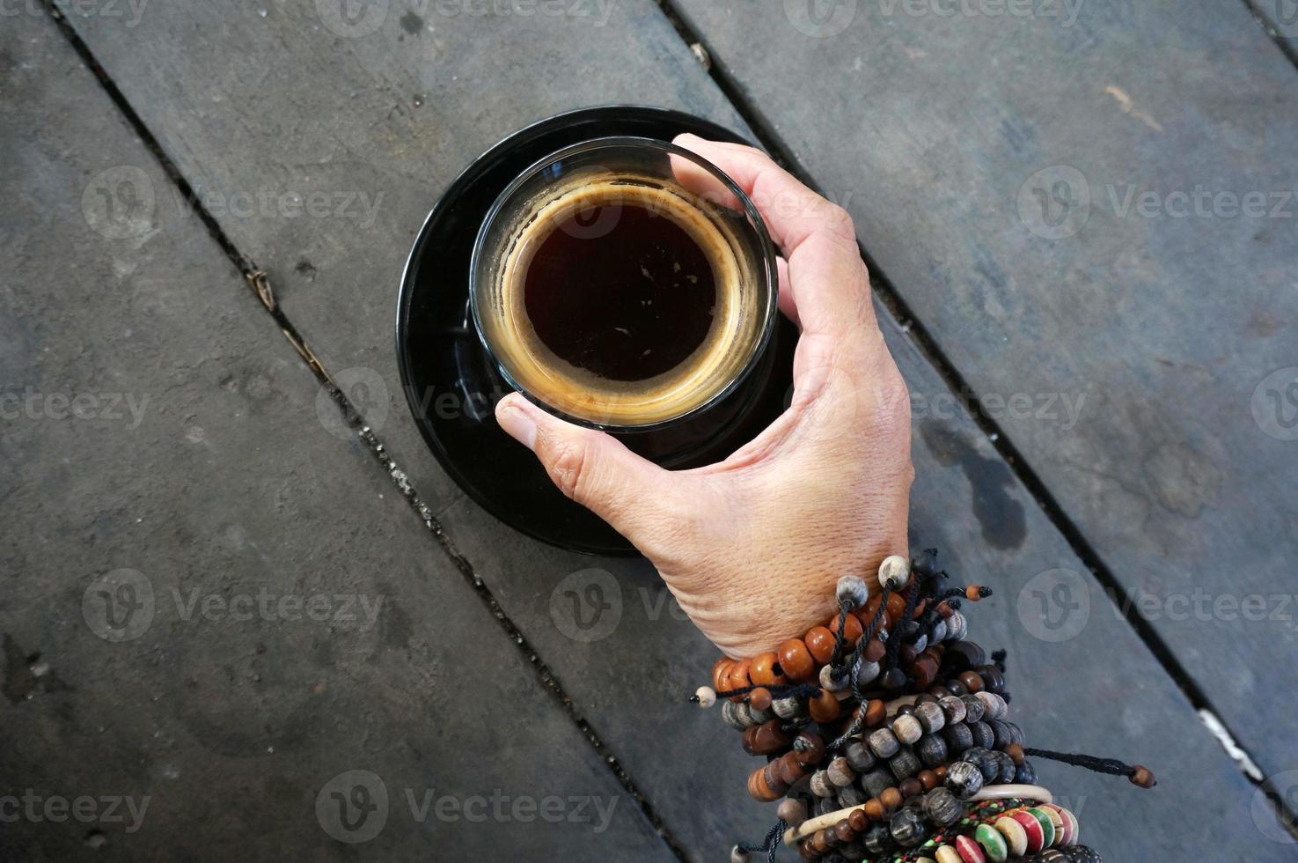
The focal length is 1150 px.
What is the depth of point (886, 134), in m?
0.423
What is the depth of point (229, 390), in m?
0.408
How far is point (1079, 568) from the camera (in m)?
0.417
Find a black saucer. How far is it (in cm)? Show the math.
Position in the image: (474, 379)
Edges: (497, 144), (583, 550)
Apparent size = √((583 − 497)² + (550 − 144)²) = 415 px
Actual size ≈ 12.8 cm
Depth = focal length × actual size ÷ apparent size = 1150 × 12.8 ÷ 415 = 35.5 cm
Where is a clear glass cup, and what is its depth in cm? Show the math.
Position in the image: (605, 201)
Edges: (475, 242), (776, 312)
Apparent size = √((776 − 475)² + (312 − 242)²) = 309 px
Actual size ≈ 8.6 cm
Depth = focal length × actual size ÷ apparent size = 1150 × 8.6 ÷ 309 = 32.0 cm
